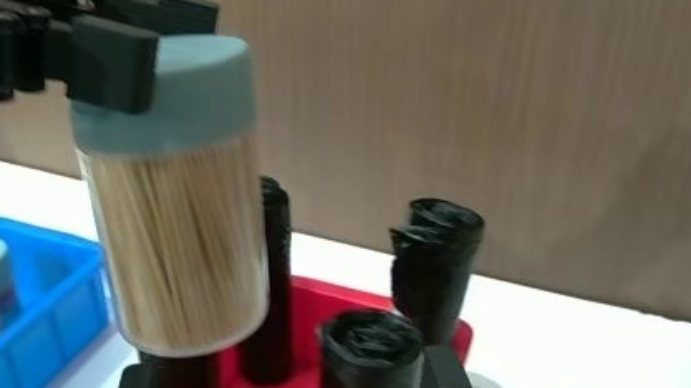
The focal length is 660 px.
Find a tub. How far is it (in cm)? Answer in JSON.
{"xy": [171, 211], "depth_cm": 16.4}
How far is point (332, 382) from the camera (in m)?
0.303
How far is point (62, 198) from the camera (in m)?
0.779
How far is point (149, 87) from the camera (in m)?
0.145
